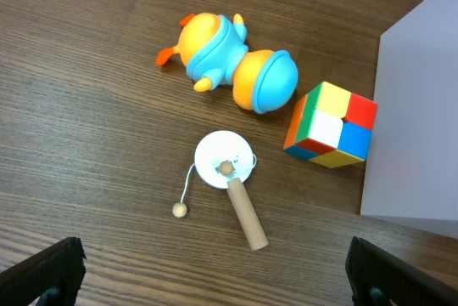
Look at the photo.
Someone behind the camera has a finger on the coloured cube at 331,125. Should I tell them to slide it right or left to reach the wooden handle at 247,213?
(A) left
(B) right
(A) left
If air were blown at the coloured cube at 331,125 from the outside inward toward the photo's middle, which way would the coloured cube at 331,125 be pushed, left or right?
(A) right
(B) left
(B) left
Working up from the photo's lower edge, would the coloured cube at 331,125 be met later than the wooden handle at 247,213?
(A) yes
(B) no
(A) yes
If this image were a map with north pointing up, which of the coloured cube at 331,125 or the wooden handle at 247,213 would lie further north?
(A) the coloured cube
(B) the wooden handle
(A) the coloured cube
